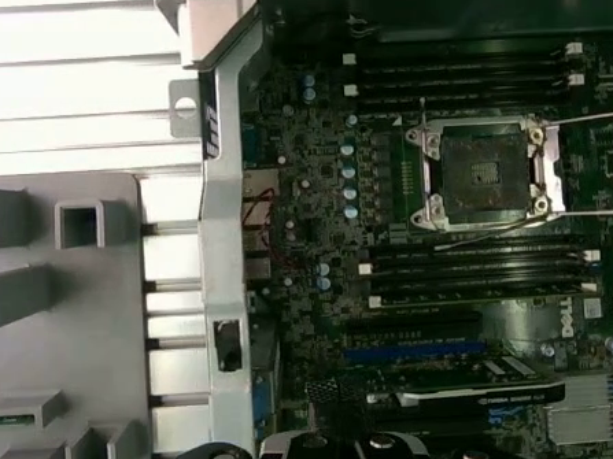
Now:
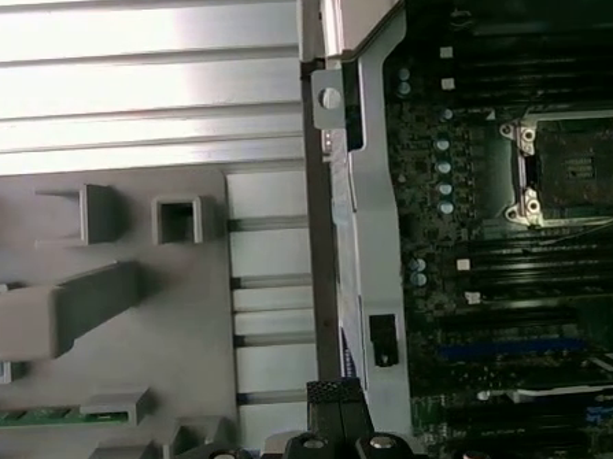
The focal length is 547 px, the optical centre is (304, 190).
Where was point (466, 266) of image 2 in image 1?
[368, 270]
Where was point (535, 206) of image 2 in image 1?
[440, 210]
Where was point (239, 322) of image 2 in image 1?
[152, 325]
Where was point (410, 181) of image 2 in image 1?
[316, 186]
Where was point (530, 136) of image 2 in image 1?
[435, 141]
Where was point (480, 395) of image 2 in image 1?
[368, 398]
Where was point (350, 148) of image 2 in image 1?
[206, 156]
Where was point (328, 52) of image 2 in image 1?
[183, 62]
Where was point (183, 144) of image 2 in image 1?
[101, 149]
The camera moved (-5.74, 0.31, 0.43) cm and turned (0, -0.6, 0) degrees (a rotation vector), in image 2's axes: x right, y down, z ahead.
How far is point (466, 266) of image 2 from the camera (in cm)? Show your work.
Same point in image 1: (368, 270)
Lens distortion: small
Without the rotation = (368, 270) rotated by (0, 0.6, 0) degrees = (374, 270)
Disparity in x = 374 - 466 = -92 px
Pixels from centre = 374 - 304 = 70 px
Depth = (focal length · move right - pixels from centre · move ahead) / disparity = (547 · (-5.74) - 70 · 0.43) / (-92) = (-3139.78 - 30.1) / (-92) = -3169.88 / (-92) = 34.5 cm
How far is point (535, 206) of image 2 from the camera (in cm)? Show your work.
Same point in image 1: (440, 210)
Lens distortion: small
Without the rotation = (440, 210) rotated by (0, 0.6, 0) degrees = (446, 210)
Disparity in x = 446 - 535 = -89 px
Pixels from centre = 446 - 304 = 142 px
Depth = (focal length · move right - pixels from centre · move ahead) / disparity = (547 · (-5.74) - 142 · 0.43) / (-89) = (-3139.78 - 61.06) / (-89) = -3200.84 / (-89) = 36.0 cm
